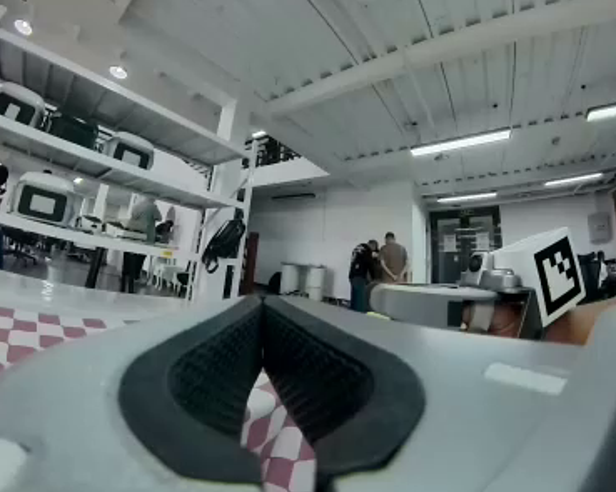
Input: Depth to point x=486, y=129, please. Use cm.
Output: 318.2 cm
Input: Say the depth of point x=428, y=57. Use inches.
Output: 70.0 in
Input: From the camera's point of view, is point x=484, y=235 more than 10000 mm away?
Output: no
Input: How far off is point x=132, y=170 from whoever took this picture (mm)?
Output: 1153 mm
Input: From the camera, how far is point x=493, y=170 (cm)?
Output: 466.6 cm
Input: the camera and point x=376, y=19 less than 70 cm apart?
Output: no
